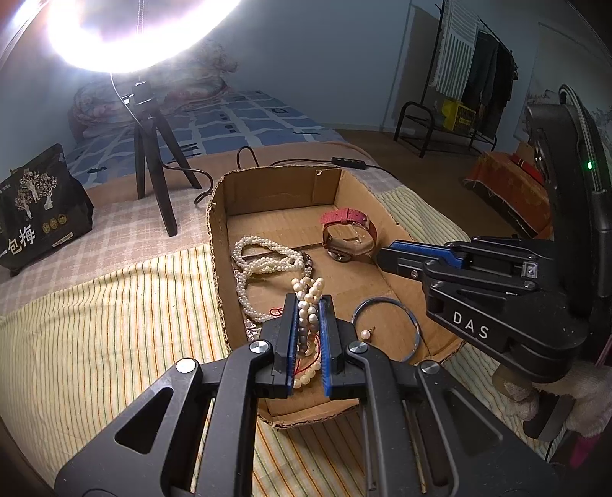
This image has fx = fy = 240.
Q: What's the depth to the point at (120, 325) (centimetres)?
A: around 16.7 centimetres
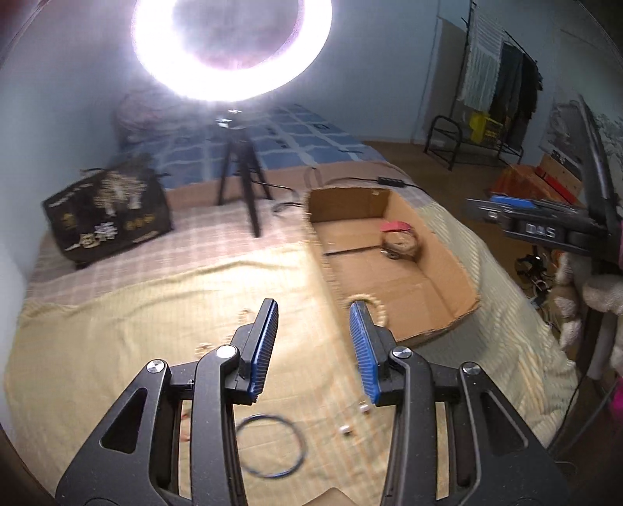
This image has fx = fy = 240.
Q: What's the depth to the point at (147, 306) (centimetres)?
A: around 25.9 centimetres
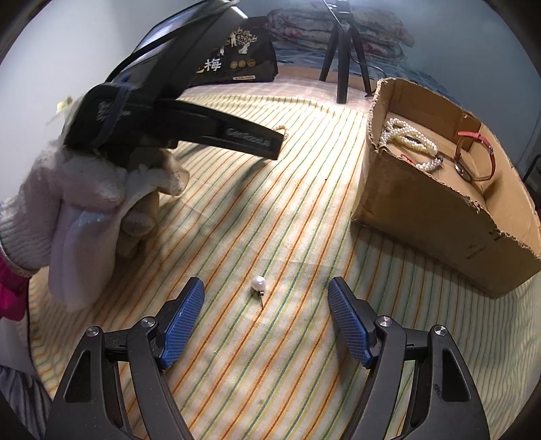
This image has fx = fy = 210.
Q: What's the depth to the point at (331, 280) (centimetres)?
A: around 11.1 centimetres
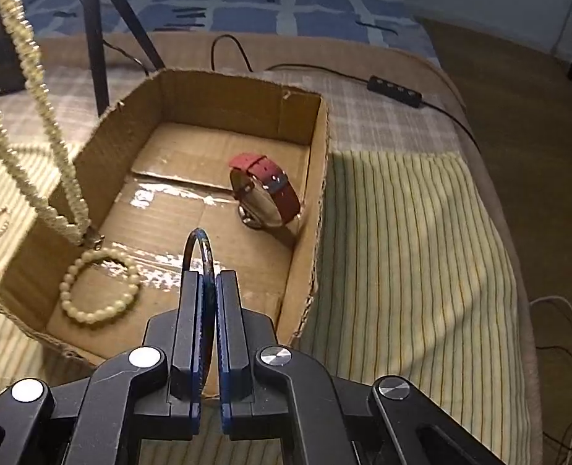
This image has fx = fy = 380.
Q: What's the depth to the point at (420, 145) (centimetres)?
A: around 38.3 centimetres
